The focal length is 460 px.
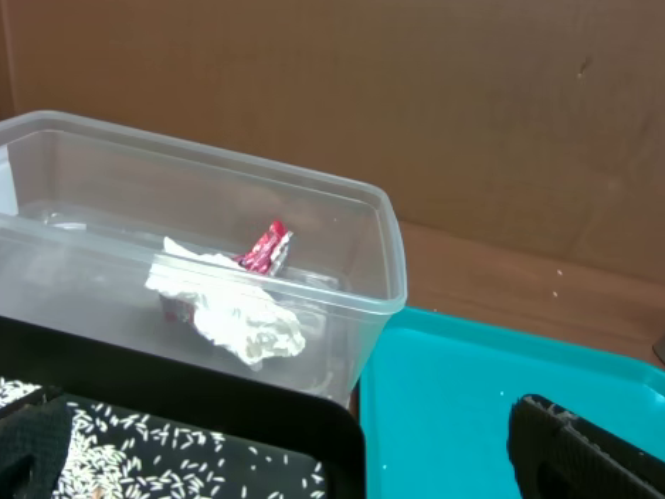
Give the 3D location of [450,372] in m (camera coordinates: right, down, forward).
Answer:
(0.094, 0.100, 0.382)

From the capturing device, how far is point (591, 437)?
0.252 feet

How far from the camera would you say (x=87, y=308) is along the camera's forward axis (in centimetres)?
27.6

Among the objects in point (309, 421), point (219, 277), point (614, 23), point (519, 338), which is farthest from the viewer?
point (614, 23)

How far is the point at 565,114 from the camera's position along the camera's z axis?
0.557m

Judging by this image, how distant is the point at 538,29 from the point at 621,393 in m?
0.376

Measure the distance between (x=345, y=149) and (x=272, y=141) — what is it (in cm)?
9.5

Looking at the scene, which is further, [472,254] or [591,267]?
[591,267]

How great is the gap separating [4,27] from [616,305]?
33.31 inches

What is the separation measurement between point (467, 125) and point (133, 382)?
0.474 metres

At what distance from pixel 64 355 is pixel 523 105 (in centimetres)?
53.4

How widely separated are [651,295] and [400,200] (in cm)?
34.1

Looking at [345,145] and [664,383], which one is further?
[345,145]

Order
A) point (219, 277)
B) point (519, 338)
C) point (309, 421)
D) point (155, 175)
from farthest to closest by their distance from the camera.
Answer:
point (519, 338), point (155, 175), point (309, 421), point (219, 277)

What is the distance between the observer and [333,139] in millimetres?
593

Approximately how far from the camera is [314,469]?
0.885 ft

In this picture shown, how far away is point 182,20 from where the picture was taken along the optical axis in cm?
54.1

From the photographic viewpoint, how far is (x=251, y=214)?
1.366 feet

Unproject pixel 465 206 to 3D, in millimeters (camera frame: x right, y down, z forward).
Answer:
(173, -57, 622)

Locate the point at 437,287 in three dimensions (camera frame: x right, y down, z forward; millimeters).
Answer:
(110, 40, 501)

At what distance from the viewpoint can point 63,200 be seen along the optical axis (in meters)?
0.411

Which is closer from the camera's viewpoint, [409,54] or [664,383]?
[664,383]

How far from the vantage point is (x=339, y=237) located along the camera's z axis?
42.1 centimetres
